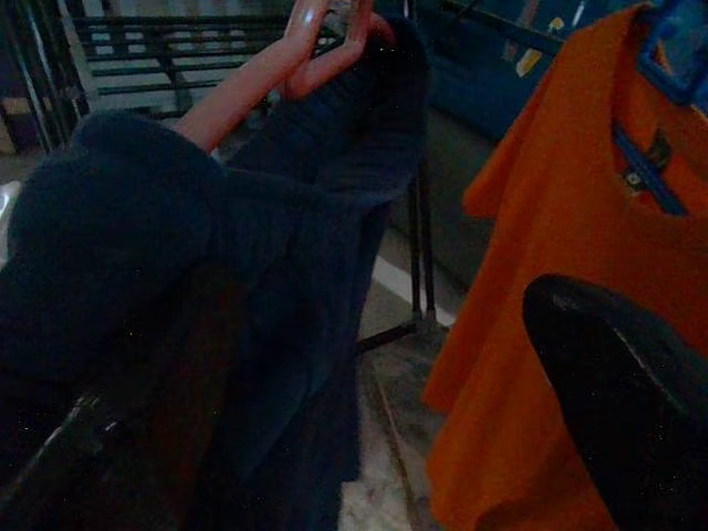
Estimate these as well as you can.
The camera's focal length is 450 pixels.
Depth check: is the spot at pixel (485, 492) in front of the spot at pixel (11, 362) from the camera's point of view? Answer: No
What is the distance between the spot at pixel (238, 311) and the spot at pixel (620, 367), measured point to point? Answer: ~2.6 inches
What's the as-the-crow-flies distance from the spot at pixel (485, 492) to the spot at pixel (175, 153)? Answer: I'd say 19.5 inches.
